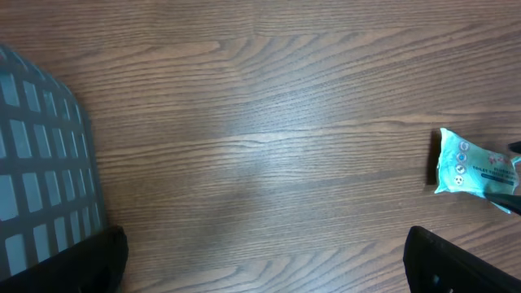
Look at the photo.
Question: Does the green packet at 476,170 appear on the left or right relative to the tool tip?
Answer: Right

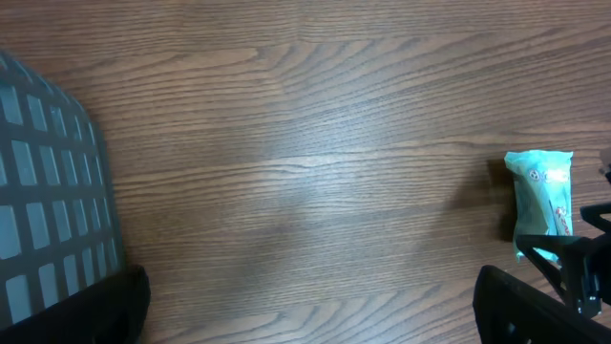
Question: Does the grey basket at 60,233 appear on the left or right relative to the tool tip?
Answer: Left

